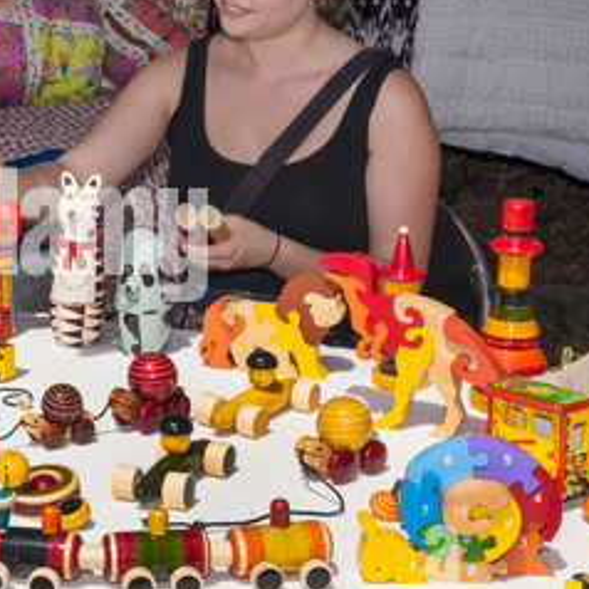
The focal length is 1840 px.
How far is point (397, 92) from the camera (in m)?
2.704
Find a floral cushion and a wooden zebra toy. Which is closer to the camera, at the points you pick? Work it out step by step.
Floral cushion: at (16, 45), depth ≈ 369.8 cm
Wooden zebra toy: at (77, 266), depth ≈ 234.6 cm
Compare the depths: 234.6 < 369.8
Answer: wooden zebra toy
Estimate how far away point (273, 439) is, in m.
2.127
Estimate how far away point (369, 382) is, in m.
2.298
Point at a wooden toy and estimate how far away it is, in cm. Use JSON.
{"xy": [154, 558], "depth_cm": 180.8}
